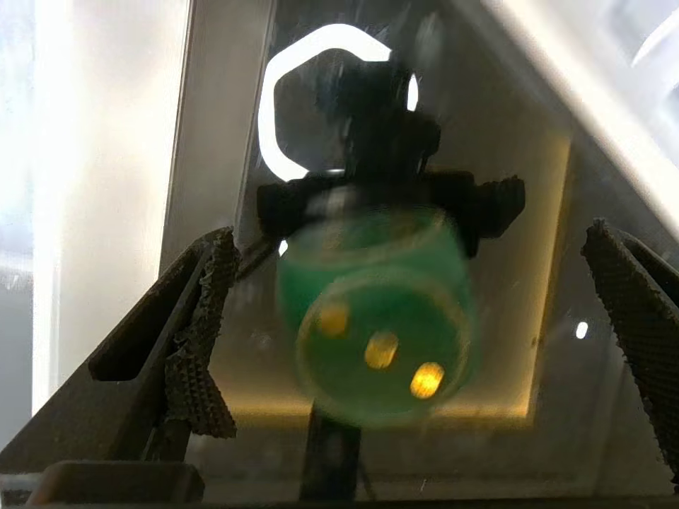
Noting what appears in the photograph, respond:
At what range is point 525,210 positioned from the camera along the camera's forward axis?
5.88 inches

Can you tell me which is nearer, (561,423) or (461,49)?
(461,49)

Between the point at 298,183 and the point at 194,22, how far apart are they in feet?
0.180

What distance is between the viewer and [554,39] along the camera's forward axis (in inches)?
5.20

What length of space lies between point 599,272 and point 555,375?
83 millimetres

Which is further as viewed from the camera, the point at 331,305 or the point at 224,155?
the point at 224,155

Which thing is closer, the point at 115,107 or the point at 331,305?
the point at 331,305

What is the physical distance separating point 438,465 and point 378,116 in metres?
0.143

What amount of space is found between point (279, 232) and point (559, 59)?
10.4 centimetres

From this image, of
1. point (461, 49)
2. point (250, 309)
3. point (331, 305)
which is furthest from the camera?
point (250, 309)

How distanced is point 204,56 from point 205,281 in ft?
0.255

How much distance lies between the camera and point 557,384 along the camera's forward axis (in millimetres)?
173

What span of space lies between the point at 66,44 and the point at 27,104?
0.095 ft

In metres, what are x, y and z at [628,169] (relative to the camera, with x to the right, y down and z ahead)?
(0.096, -0.028, 0.145)

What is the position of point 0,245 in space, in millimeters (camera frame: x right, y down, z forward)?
(-128, -3, 178)

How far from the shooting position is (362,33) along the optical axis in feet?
0.437

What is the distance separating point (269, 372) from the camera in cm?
17.5

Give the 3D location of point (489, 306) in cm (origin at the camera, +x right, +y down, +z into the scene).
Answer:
(5.4, 1.9, 16.2)

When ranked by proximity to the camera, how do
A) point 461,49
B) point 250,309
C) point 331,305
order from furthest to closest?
1. point 250,309
2. point 461,49
3. point 331,305

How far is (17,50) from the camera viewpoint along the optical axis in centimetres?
14.6

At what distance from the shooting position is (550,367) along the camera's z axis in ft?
0.561

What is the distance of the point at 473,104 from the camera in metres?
0.138

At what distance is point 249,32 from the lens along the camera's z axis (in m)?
0.135
